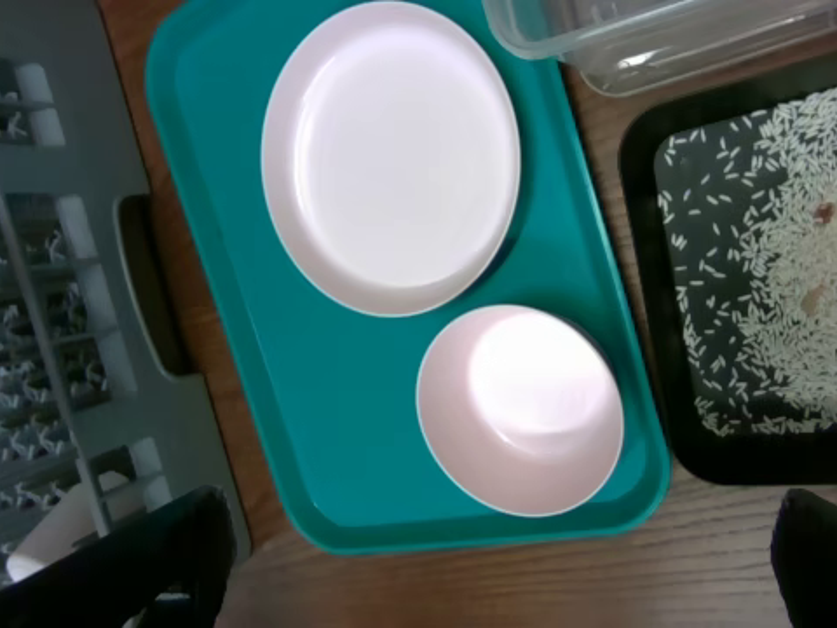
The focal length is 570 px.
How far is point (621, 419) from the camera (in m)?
0.311
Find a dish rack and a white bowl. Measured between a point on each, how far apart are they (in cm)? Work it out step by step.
Dish rack: at (81, 410), depth ~ 39.2 cm
White bowl: at (518, 402), depth ~ 35.7 cm
Gap in the image plane ~ 30.5 cm
Depth gap = 39.2 - 35.7 = 3.5 cm
Straight-line distance = sqrt(gap in the image plane**2 + depth gap**2) = sqrt(30.5**2 + 3.5**2) = 30.7 cm
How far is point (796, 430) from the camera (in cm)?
29.6
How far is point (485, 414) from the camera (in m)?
0.366
